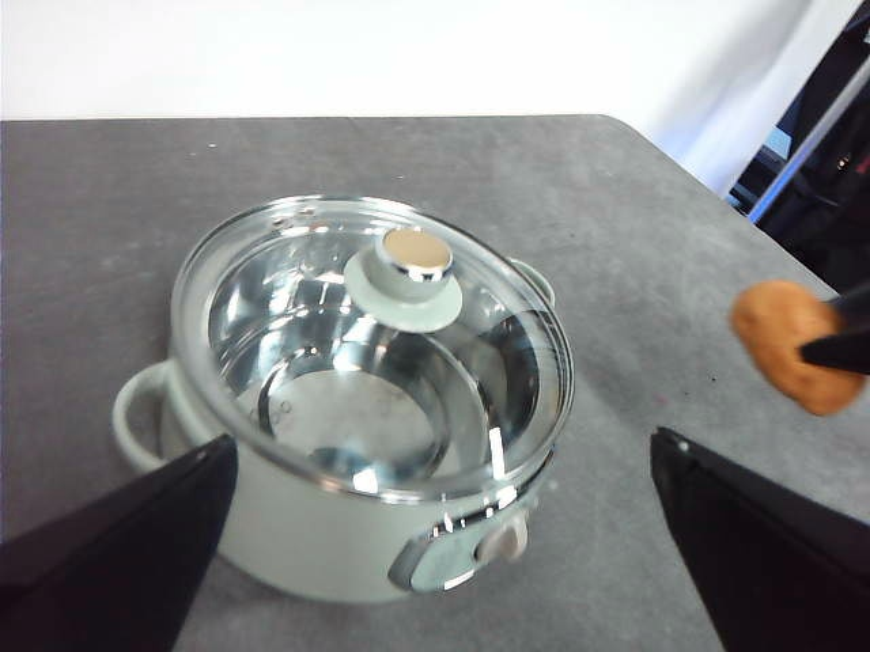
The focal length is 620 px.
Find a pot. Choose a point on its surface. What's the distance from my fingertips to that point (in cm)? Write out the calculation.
Where the fingertips would meet: pixel (444, 451), depth ≈ 13.3 cm
Pot: pixel (271, 542), depth ≈ 32.6 cm
Forward = object depth - fingertip depth = 32.6 - 13.3 = 19.3 cm
Right of the fingertips ≈ -9.1 cm
Down from the fingertips ≈ 8.7 cm
Distance = sqrt(forward^2 + right^2 + down^2) = sqrt(19.3^2 + (-9.1)^2 + 8.7^2) = 23.0 cm
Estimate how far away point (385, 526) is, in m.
0.30
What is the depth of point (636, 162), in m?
1.00
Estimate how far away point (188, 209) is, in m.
0.60
